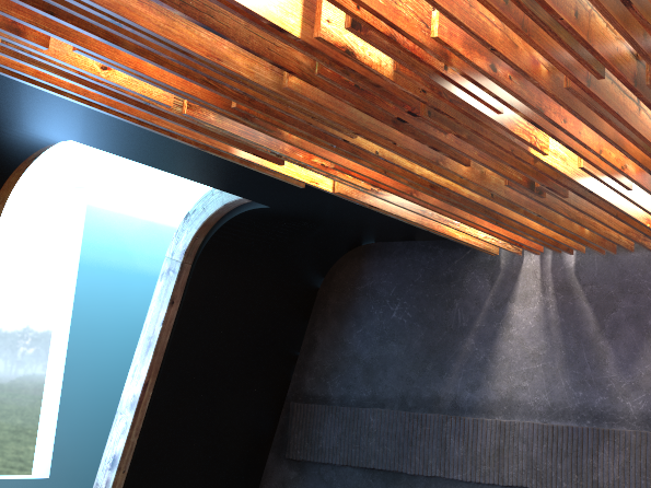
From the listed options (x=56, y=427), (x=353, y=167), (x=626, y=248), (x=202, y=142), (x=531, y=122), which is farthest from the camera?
(x=56, y=427)

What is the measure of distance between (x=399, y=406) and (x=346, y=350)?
67 centimetres

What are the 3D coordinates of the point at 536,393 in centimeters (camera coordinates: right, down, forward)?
(150, 105, 691)

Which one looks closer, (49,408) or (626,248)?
(626,248)

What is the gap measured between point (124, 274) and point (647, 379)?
414cm

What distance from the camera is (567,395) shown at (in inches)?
267

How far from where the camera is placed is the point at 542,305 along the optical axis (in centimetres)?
700

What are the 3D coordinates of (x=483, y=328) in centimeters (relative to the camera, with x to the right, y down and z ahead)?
(117, 63, 723)

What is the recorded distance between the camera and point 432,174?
197 inches

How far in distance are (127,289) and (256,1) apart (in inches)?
212

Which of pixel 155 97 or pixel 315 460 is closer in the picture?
pixel 155 97

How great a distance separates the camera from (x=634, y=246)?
6.69 metres

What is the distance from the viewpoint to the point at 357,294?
26.0 feet

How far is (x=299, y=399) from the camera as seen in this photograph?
8.07 meters

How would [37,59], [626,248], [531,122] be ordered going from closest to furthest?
[37,59] → [531,122] → [626,248]

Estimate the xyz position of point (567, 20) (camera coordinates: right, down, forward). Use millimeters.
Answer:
(720, -665, 2813)

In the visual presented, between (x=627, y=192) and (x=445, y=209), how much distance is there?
111 cm

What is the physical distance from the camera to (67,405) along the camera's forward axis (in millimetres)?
7473

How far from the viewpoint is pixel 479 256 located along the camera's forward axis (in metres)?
7.35

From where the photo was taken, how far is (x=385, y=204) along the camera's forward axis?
5.80 meters

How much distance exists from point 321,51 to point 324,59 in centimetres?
12

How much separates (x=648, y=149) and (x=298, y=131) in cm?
152
